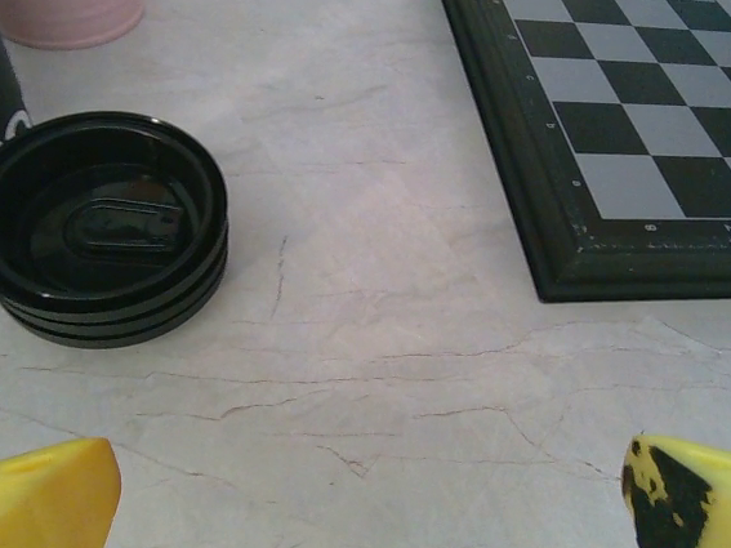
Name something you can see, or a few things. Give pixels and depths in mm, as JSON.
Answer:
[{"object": "loose lid", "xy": [94, 228], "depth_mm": 197}]

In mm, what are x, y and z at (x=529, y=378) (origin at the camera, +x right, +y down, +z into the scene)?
(70, 45, 218)

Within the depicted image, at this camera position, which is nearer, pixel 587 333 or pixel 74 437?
pixel 74 437

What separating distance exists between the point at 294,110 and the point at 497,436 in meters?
0.21

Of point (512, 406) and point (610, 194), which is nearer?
point (512, 406)

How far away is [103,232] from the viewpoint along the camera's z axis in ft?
0.65

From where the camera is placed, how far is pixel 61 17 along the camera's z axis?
295 millimetres

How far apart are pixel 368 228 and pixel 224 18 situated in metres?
0.21

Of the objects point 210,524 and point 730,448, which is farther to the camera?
point 730,448

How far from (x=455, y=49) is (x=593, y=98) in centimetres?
12.3

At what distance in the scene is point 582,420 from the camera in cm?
20.9

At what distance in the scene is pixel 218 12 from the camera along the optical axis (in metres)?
0.35

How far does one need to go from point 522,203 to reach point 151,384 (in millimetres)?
195

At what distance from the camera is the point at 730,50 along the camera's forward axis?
31.6cm

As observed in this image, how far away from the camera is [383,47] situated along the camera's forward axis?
350 mm

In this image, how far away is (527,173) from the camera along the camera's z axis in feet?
0.84

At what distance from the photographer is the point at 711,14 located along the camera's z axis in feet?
1.12

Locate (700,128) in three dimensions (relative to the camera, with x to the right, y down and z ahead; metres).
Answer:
(0.177, -0.077, 0.266)
